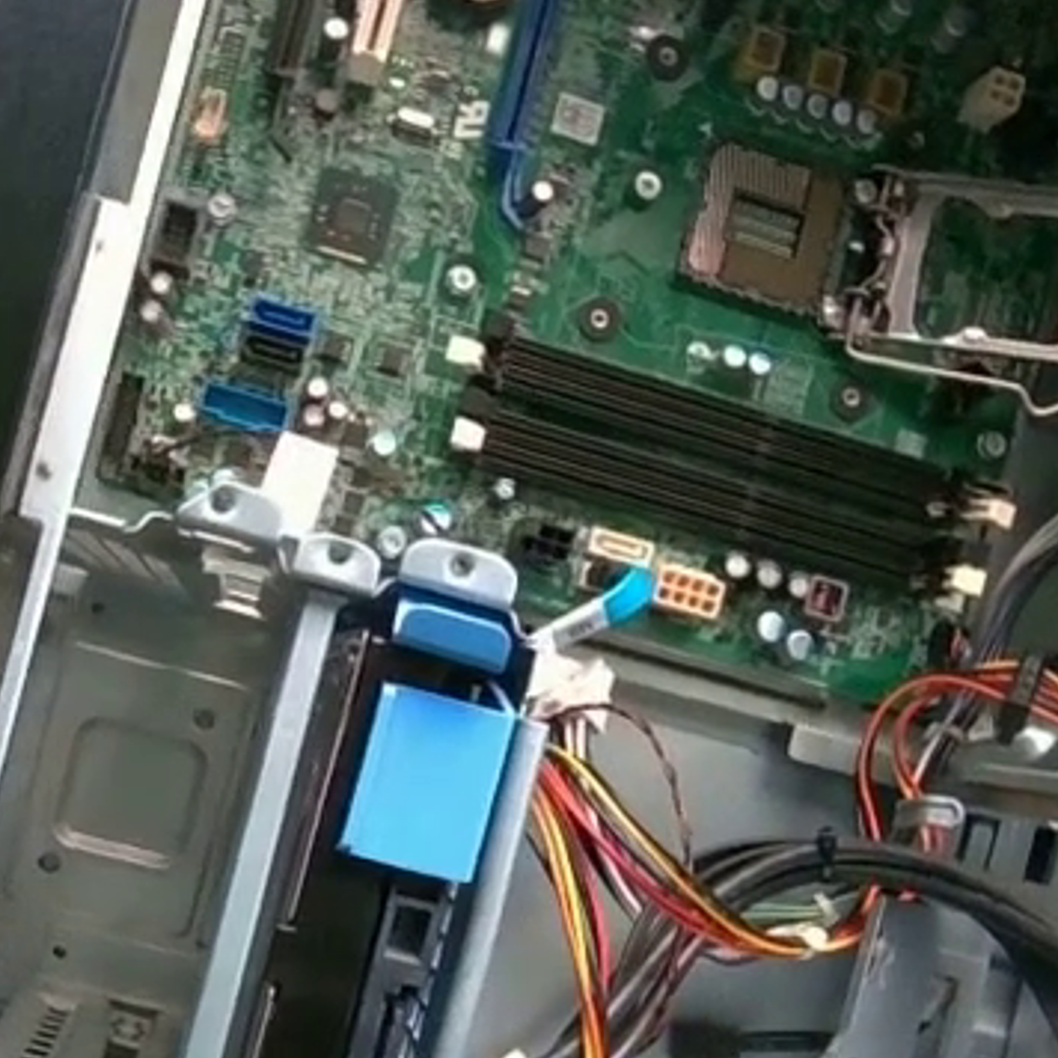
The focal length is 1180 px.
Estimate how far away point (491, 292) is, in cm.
31.6
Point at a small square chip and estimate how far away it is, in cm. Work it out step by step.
Location: (349, 224)
Edge pixels: (341, 261), (362, 177)
Span in pixels = √((362 - 341)² + (261 - 177)²) = 87 px
Real span ≈ 2.3 cm
Distance from the camera = focal length × real span / span in pixels = 1180 × 2.3 / 87 = 31.2 cm
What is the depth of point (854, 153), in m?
0.324
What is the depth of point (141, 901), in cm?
32.2
